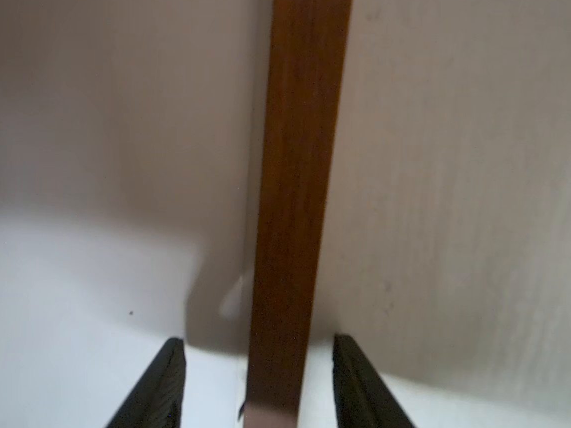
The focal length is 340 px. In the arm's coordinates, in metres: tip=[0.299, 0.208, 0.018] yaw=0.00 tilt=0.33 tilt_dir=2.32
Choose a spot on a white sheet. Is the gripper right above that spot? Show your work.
White sheet: at (1, 314)
Spot straight below the gripper: (254, 357)
Offset right in the image ≈ -0.092 m
Offset up in the image ≈ -0.004 m
Image right, in the arm's axes = (cos(yaw), sin(yaw)) = (cos(0.00), sin(0.00)) = (1.000, 0.000)
Image up, in the arm's axes = (-sin(yaw), cos(yaw)) = (0.000, 1.000)
Move = offset right × image right + offset up × image up = -0.092 × (1.000, 0.000) + (-0.004) × (0.000, 1.000) = (-0.092, -0.004) m
Goal = tip + move = (0.299, 0.208) + (-0.092, -0.004) = (0.207, 0.204) m
Distance to move = √((-0.092)² + (-0.004)²) = 0.092 m
Lined up (within 0.02 m)? 0.092 ≥ 0.02, so no
